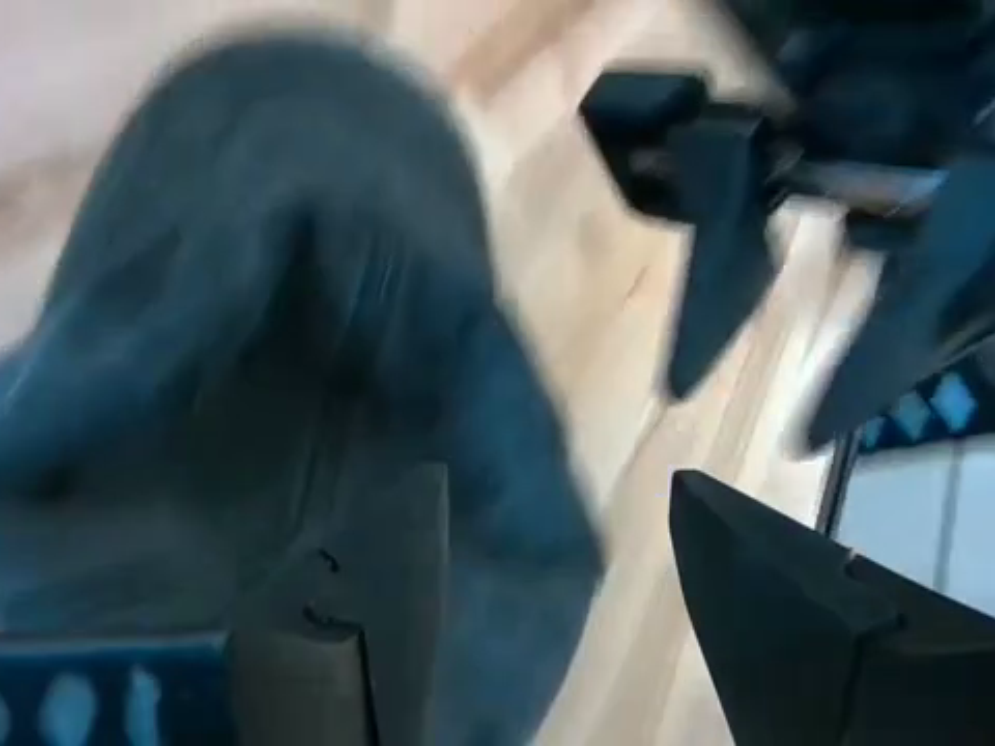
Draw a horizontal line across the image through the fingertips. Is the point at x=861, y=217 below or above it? above
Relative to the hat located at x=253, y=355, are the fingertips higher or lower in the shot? lower
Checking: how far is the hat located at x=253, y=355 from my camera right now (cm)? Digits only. 25.3
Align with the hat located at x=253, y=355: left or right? left
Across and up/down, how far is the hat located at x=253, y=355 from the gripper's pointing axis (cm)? left 10.6 and down 2.2
